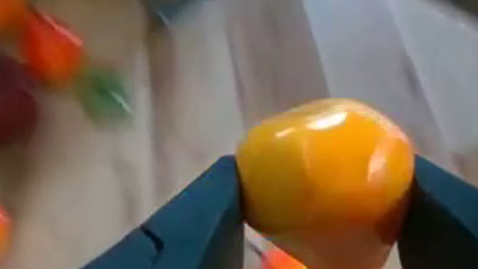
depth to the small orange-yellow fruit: 8.6 centimeters
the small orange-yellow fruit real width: 2.9 centimeters
